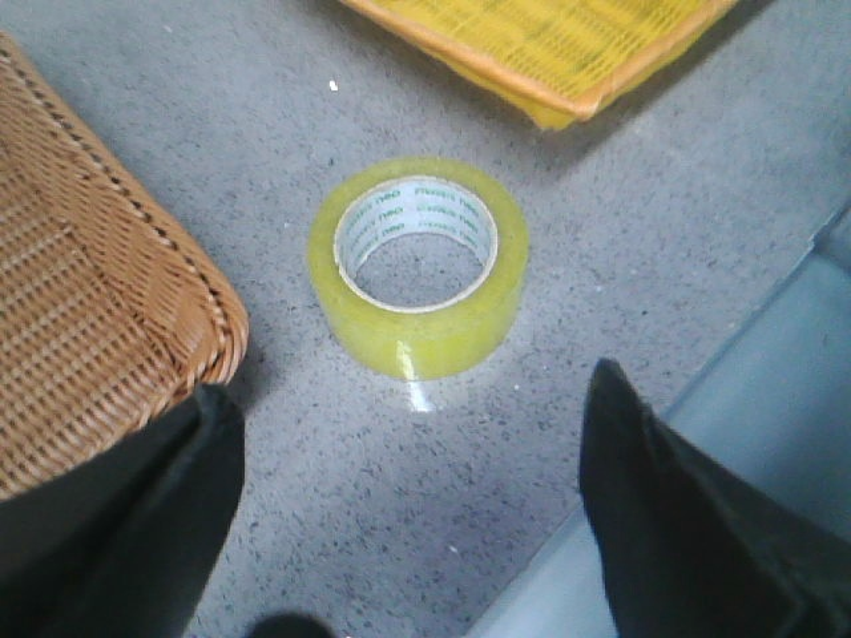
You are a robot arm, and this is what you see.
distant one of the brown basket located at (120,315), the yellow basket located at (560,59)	the yellow basket
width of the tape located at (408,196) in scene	10 cm
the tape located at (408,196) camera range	35 cm
